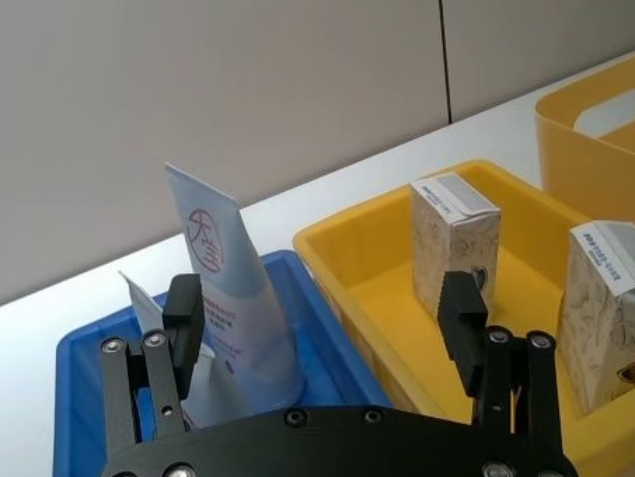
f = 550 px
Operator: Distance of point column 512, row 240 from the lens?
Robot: Estimated at 17.6in.
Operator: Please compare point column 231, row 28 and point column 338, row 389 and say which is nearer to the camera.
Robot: That would be point column 338, row 389.
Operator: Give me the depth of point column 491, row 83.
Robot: Around 28.9in.
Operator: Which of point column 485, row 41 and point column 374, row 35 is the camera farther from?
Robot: Point column 485, row 41 is the farther one.
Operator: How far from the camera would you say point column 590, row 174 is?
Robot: It's roughly 15.3in from the lens.
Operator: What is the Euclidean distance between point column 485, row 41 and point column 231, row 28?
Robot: I'd say 13.7in.
